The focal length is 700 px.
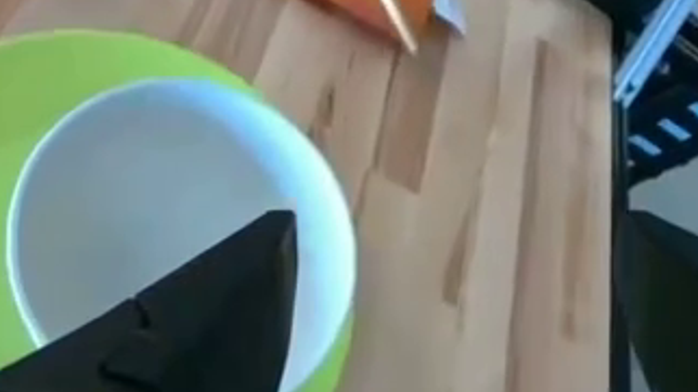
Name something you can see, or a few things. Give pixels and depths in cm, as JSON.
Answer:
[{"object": "bowl", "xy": [150, 226], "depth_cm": 35.3}]

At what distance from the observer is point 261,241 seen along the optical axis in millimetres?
94

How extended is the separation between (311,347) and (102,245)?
10.7 cm

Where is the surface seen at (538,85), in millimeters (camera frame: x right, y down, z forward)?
(160, -93, 575)

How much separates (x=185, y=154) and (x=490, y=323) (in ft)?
0.759

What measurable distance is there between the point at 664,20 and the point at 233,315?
0.626 m

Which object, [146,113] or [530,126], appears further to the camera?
[530,126]

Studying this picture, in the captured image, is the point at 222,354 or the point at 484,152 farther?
the point at 484,152

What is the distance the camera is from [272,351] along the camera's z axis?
0.093 meters

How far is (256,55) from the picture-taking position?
0.439m

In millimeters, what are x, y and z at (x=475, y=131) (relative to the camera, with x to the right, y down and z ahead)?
(95, -49, 517)

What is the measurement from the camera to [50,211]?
11.78 inches

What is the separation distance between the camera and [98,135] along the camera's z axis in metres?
0.308

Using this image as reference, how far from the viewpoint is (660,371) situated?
0.092 m

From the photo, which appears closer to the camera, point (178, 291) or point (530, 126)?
point (178, 291)

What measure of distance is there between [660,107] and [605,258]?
11.14 inches

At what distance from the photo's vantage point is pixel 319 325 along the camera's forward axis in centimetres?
32.4

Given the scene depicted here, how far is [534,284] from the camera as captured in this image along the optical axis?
491mm
